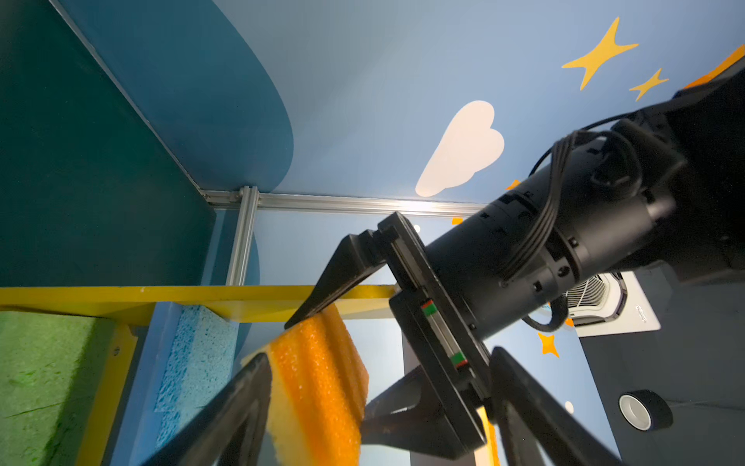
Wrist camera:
What's the sideways correction so the jaws line up with the orange-face-up sponge in cm?
=> 2.9 centimetres left.
How far in front of the tool tip does the orange-face-up sponge sit along the tool axis, ignoring sideways offset in cm?
=> 3.0 centimetres.
I'd like to know the vertical offset, gripper frame, from my fingers' line to the orange-face-up sponge. Use cm.
=> 5.2 centimetres down.
